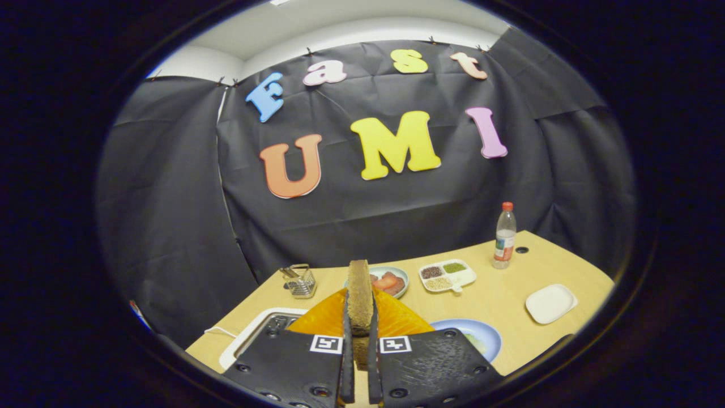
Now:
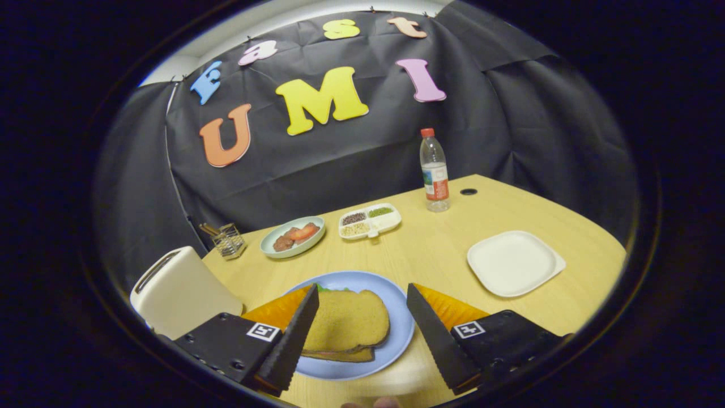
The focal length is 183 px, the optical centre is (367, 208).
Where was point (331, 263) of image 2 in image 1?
[423, 311]
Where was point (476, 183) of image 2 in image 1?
[527, 242]
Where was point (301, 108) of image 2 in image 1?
[377, 152]
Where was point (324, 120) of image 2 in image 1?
[399, 169]
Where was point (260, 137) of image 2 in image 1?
[330, 174]
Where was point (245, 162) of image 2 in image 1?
[312, 198]
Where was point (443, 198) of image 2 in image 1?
[508, 259]
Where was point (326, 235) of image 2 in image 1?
[410, 286]
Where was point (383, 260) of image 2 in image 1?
[468, 310]
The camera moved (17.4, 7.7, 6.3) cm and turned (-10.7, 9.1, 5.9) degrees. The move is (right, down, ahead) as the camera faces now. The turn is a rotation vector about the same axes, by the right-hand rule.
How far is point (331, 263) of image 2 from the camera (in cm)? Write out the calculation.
Same point in image 1: (423, 311)
Lens distortion: too large to triangulate
Depth ≈ 34.3 cm
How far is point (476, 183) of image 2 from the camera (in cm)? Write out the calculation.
Same point in image 1: (527, 242)
Lens distortion: too large to triangulate
Depth ≈ 59.6 cm
